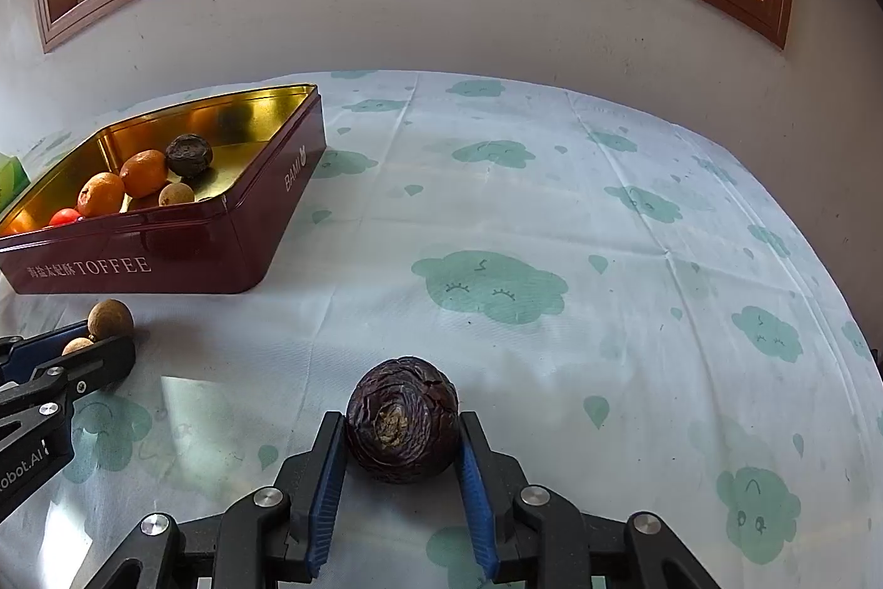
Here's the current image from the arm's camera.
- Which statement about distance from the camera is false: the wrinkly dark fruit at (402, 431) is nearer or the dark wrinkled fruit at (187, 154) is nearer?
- The dark wrinkled fruit is nearer.
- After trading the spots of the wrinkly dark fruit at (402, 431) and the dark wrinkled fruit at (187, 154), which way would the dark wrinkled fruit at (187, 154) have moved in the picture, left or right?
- Right.
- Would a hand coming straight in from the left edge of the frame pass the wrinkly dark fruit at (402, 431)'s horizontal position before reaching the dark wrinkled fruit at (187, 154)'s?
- No.
